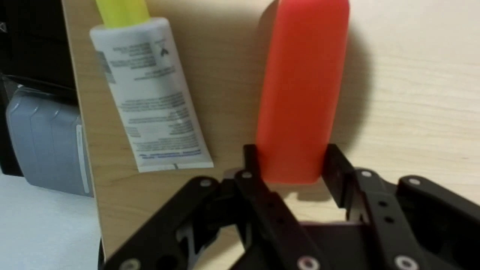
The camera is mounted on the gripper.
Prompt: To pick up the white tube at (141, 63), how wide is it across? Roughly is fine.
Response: 42 millimeters.

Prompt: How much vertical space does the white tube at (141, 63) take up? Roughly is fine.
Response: 27 millimeters.

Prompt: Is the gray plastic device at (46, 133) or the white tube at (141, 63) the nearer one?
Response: The white tube.

